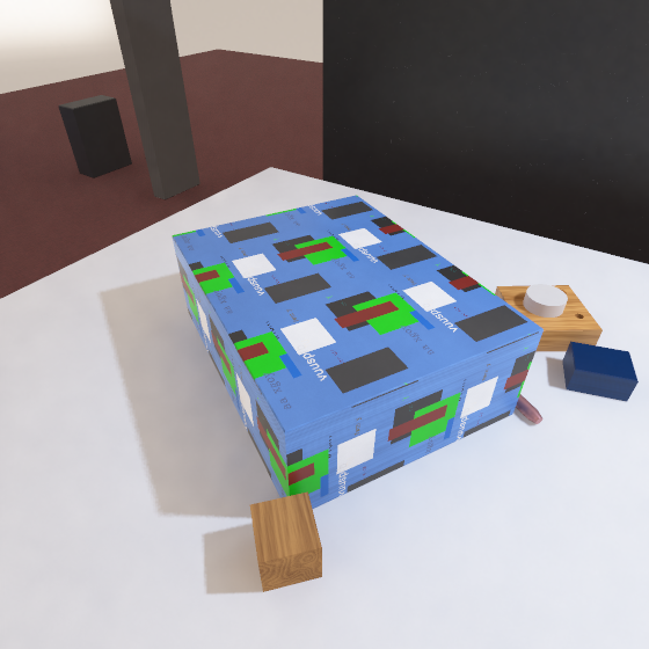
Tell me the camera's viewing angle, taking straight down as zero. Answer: 52 deg.
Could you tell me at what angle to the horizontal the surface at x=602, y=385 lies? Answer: 90 deg.
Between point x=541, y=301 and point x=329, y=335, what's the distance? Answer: 23 cm.
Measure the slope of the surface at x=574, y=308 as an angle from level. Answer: 2 deg.
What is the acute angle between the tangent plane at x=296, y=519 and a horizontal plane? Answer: 0 deg.
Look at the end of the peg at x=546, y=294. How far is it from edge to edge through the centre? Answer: 4 cm.
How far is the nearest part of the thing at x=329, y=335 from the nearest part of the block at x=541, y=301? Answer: 6 cm.
